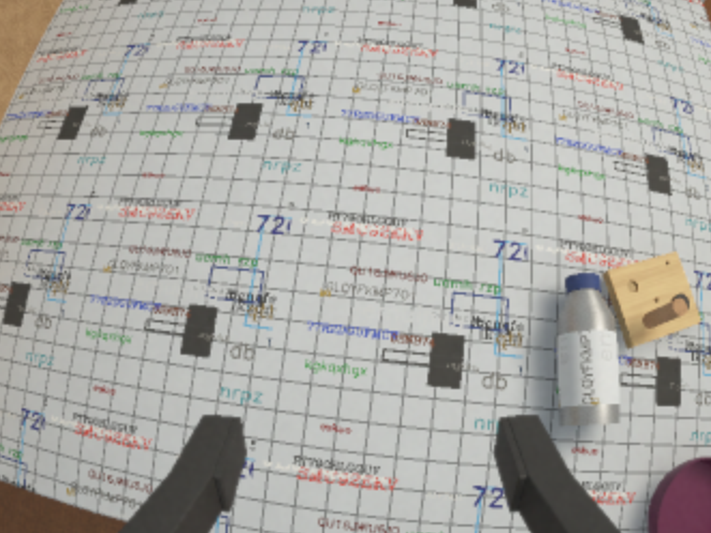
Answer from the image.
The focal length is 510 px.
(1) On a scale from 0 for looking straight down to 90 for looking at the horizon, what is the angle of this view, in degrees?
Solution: About 18 degrees
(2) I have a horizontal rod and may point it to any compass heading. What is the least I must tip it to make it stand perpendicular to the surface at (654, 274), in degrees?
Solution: About 90 degrees
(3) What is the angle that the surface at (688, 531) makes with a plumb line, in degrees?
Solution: About 90 degrees
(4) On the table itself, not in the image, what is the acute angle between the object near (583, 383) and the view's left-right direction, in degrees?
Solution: About 88 degrees
